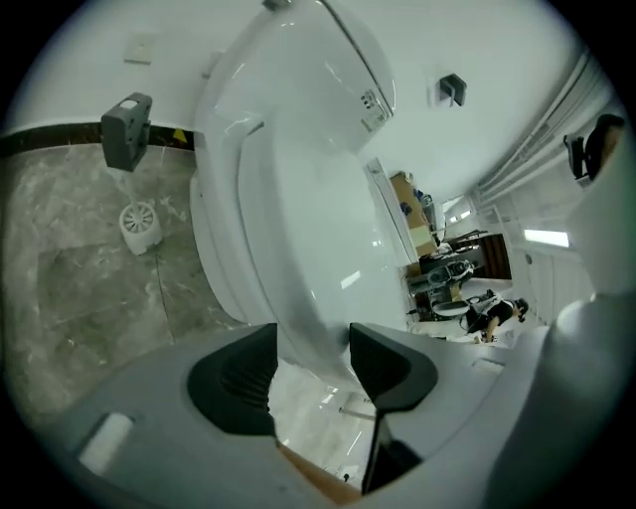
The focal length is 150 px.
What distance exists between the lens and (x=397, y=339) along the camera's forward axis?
0.061 metres

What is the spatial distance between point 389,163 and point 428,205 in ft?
2.049

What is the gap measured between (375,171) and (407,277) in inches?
121.18

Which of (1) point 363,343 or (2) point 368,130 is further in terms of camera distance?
(2) point 368,130

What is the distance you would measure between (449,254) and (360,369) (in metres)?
5.107

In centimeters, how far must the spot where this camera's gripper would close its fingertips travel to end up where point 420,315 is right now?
444.6

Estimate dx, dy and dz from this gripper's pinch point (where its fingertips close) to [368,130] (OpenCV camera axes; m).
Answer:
(0.132, -0.384, 0.223)

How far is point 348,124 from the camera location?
301mm

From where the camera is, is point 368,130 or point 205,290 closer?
point 368,130

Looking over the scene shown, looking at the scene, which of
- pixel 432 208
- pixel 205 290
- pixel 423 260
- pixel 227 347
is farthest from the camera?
pixel 423 260

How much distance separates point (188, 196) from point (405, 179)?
1.648 meters

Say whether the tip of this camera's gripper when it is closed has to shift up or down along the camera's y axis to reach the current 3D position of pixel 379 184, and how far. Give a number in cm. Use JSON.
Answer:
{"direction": "up", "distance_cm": 43.9}

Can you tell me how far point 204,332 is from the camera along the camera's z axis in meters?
0.350

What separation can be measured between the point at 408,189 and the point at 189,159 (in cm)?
163.5

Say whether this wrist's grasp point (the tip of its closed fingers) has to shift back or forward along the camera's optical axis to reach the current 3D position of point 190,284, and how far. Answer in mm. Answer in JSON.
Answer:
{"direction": "forward", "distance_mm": 249}

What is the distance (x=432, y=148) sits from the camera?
958 millimetres

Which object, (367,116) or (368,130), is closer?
(367,116)

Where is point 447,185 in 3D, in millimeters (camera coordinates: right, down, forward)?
(2403, -1217, 2103)

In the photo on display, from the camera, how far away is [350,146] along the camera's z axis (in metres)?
0.366

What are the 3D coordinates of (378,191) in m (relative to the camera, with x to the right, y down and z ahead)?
(0.351, -0.346, 0.793)

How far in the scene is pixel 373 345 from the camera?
66 mm

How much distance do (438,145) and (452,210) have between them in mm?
4522

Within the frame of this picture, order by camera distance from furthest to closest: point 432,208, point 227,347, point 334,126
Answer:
1. point 432,208
2. point 334,126
3. point 227,347

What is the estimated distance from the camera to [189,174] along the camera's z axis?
1.379 ft

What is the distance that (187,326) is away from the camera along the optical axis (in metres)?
0.316

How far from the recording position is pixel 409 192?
125.5 cm

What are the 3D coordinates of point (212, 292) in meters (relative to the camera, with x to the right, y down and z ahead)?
(-0.332, 0.131, 0.412)
